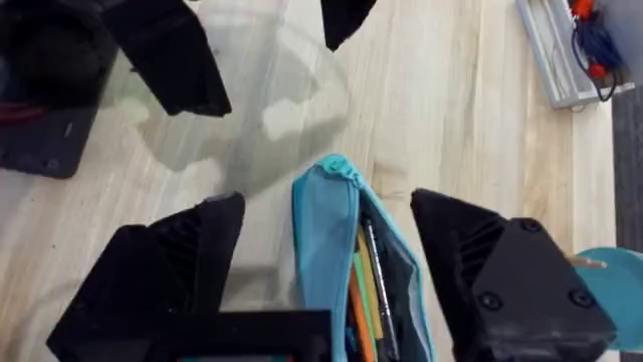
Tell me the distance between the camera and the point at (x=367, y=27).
46.4 cm.
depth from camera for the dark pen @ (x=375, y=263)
36.8 cm.
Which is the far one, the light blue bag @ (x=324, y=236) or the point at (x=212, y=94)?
The light blue bag @ (x=324, y=236).
